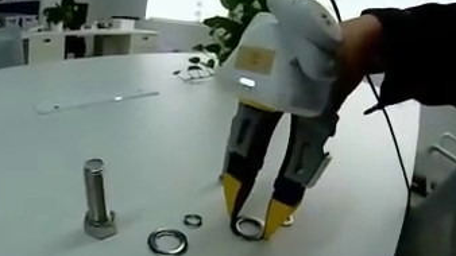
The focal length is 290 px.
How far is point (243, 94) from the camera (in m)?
0.17
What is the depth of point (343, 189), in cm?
38.4
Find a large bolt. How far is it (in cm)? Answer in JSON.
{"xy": [100, 227], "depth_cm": 22.5}
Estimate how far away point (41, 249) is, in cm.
19.6
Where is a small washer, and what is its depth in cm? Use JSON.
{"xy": [158, 233], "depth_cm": 24.8}
